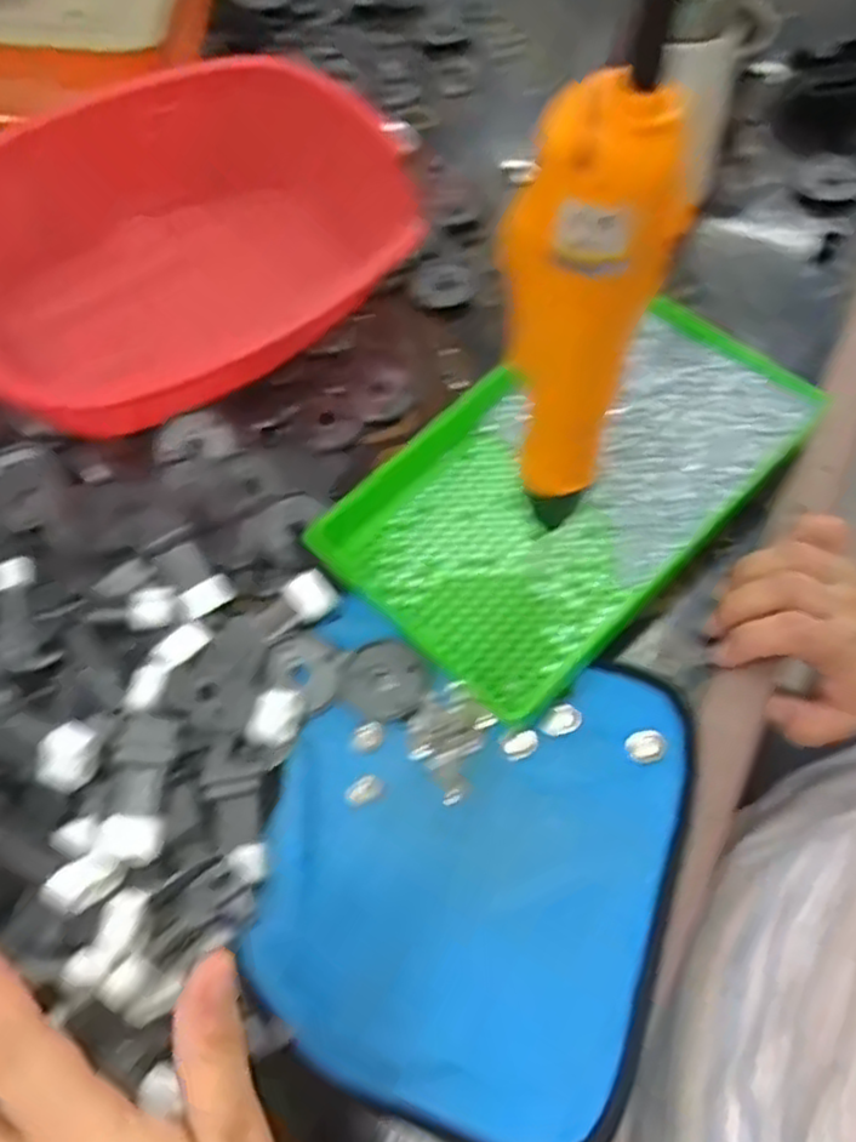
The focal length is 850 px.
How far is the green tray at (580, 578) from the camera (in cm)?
45.3
